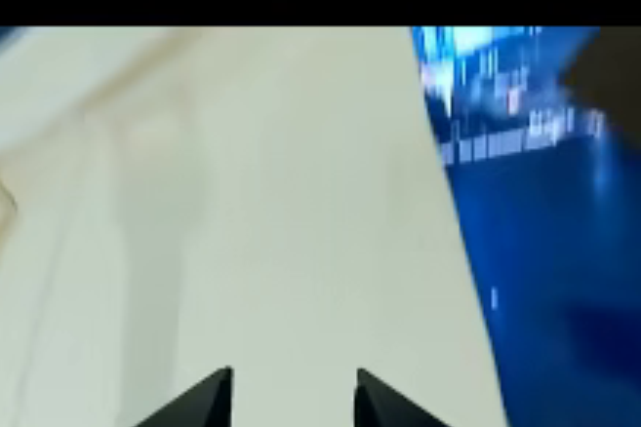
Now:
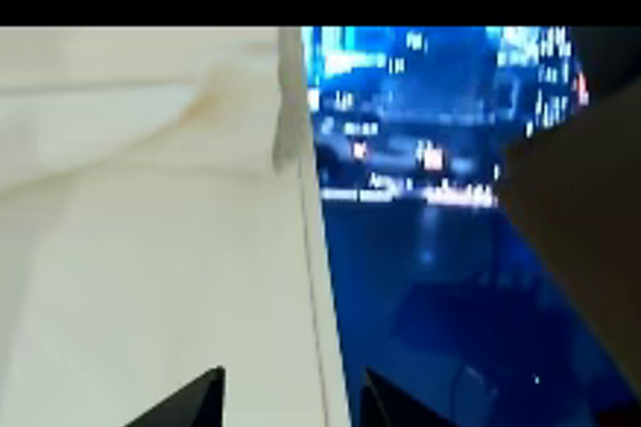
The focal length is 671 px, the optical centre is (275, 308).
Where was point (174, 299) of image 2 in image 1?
[295, 258]
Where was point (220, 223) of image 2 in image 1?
[326, 178]
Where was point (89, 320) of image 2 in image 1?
[227, 294]
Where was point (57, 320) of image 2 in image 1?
[201, 300]
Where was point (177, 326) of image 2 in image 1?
[301, 281]
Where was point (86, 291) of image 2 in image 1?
[221, 268]
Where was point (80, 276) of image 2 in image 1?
[215, 257]
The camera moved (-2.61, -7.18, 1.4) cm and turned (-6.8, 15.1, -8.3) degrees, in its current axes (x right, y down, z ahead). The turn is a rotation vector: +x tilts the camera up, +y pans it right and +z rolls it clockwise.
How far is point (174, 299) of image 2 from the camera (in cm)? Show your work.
Same point in image 1: (295, 258)
Lens distortion: small
With the camera's turn undone = (295, 258) rotated by (6.8, -15.1, 8.3) degrees = (128, 165)
Parallax in y = 165 - 299 = -134 px
Pixels from centre = 165 - 308 = -143 px
Depth = (focal length × move down - pixels from centre × move ahead) / parallax = (671 × (-7.18) - (-143) × 1.4) / (-134) = (-4817.78 - (-200.2)) / (-134) = -4617.58 / (-134) = 34.5 cm
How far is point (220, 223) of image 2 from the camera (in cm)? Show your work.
Same point in image 1: (326, 178)
Lens distortion: small
With the camera's turn undone = (326, 178) rotated by (6.8, -15.1, 8.3) degrees = (172, 87)
Parallax in y = 87 - 223 = -136 px
Pixels from centre = 87 - 308 = -221 px
Depth = (focal length × move down - pixels from centre × move ahead) / parallax = (671 × (-7.18) - (-221) × 1.4) / (-136) = (-4817.78 - (-309.4)) / (-136) = -4508.38 / (-136) = 33.1 cm
